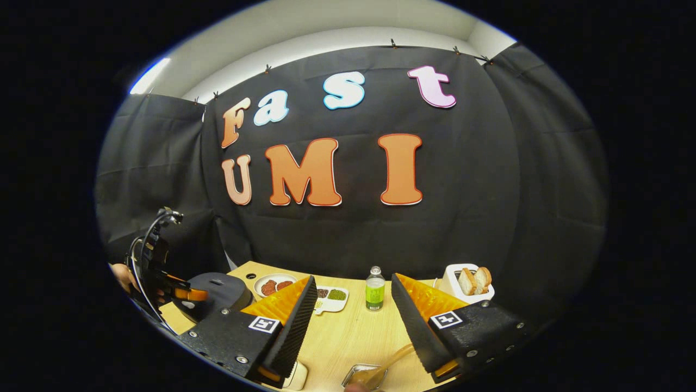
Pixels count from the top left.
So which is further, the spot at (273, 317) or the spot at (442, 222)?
The spot at (442, 222) is further.
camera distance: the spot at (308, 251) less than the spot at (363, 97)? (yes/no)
No.
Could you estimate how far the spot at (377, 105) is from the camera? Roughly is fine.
Its depth is about 62 cm.
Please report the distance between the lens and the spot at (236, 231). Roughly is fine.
Close to 89 cm.
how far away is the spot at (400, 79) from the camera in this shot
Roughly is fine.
It's 58 cm away.
